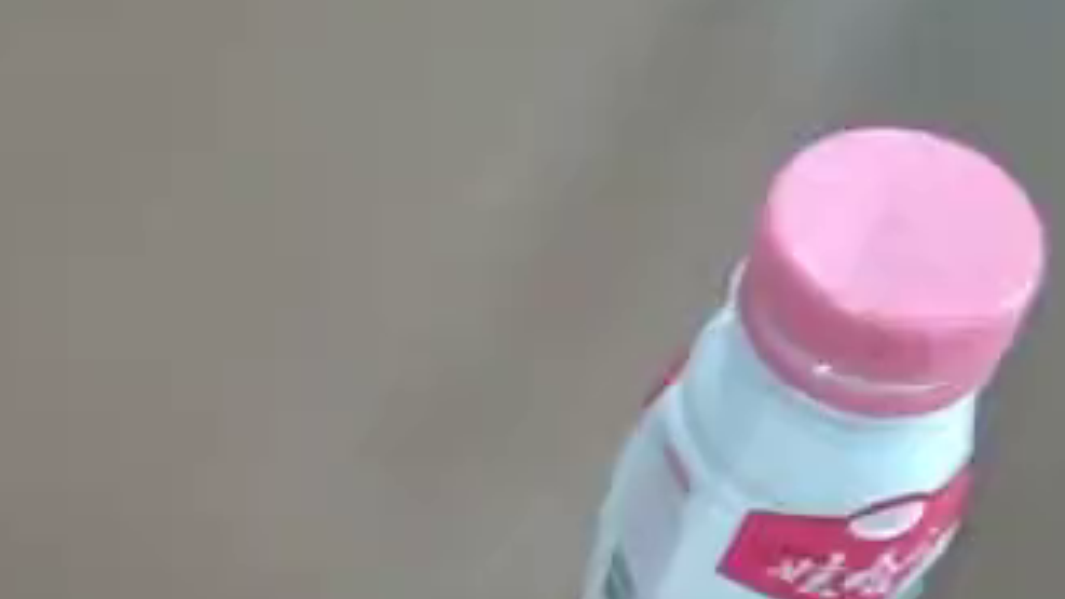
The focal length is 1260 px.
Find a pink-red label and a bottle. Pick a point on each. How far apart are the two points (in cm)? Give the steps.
Pink-red label: pixel (836, 568), depth ≈ 21.1 cm
Bottle: pixel (794, 464), depth ≈ 19.8 cm
Offset across the image ≈ 2.0 cm
Depth offset = 21.1 − 19.8 = 1.3 cm
Total distance = √(offset across the image² + depth offset²) = √(2.0² + 1.3²) = 2.4 cm
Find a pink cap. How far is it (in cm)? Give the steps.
Location: (895, 260)
Edge pixels: (847, 410), (938, 137)
Apparent size = √((938 − 847)² + (410 − 137)²) = 288 px
True size ≈ 4.2 cm
Depth = focal length × true size ÷ apparent size = 1260 × 4.2 ÷ 288 = 18.4 cm
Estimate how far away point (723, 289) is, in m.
0.425
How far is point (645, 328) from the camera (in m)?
0.417
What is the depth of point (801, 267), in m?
0.175
